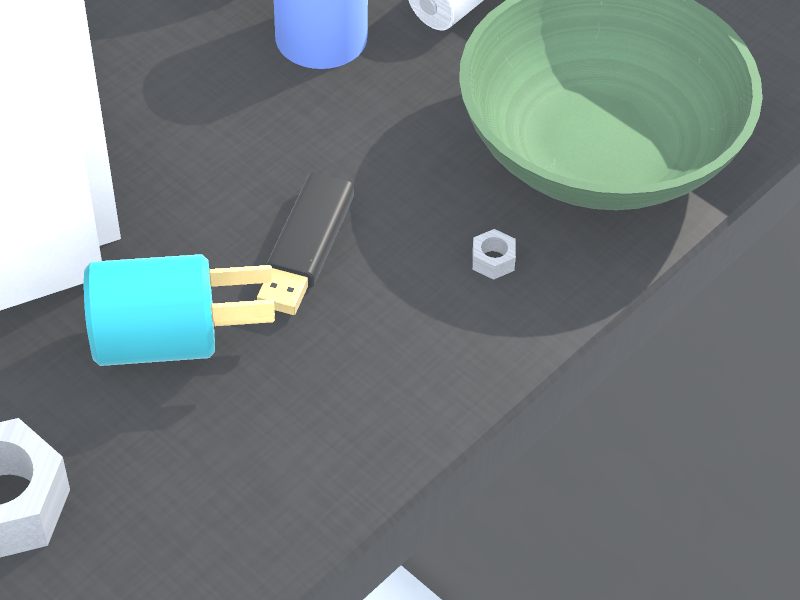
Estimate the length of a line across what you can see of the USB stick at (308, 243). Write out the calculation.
True size ~ 1.6 cm
Edge pixels: (282, 232), (327, 252)
Apparent size = sqrt((327 - 282)**2 + (252 - 232)**2) = 49 px
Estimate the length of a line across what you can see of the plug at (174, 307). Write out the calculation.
True size ~ 5.3 cm
Edge pixels: (85, 314), (273, 301)
Apparent size = sqrt((273 - 85)**2 + (314 - 301)**2) = 188 px
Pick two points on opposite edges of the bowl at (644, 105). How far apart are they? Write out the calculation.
True size ~ 9.1 cm
Edge pixels: (465, 105), (760, 105)
Apparent size = 760 - 465 = 295 px
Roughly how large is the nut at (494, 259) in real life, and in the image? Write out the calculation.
True size ~ 1.6 cm
Edge pixels: (494, 229), (494, 278)
Apparent size = 278 - 229 = 49 px
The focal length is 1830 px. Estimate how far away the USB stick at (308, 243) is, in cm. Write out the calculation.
Distance from the camera = focal length * true size / apparent size = 1830 * 1.6 / 49 = 59.8 cm
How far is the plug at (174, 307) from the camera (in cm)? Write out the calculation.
Distance from the camera = focal length * true size / apparent size = 1830 * 5.3 / 188 = 51.6 cm
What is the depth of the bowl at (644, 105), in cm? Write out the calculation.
Distance from the camera = focal length * true size / apparent size = 1830 * 9.1 / 295 = 56.5 cm
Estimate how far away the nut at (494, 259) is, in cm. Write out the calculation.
Distance from the camera = focal length * true size / apparent size = 1830 * 1.6 / 49 = 59.8 cm
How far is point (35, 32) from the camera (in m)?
0.471
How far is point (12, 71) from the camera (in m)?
0.478
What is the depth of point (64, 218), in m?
0.528
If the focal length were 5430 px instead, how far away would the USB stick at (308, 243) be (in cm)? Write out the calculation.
Distance from the camera = focal length * true size / apparent size = 5430 * 1.6 / 49 = 177.3 cm
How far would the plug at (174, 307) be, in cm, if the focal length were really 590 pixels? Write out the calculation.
Distance from the camera = focal length * true size / apparent size = 590 * 5.3 / 188 = 16.6 cm
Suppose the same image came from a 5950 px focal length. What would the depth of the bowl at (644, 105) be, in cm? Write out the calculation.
Distance from the camera = focal length * true size / apparent size = 5950 * 9.1 / 295 = 183.5 cm
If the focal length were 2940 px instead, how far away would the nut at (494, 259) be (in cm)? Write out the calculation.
Distance from the camera = focal length * true size / apparent size = 2940 * 1.6 / 49 = 96.0 cm
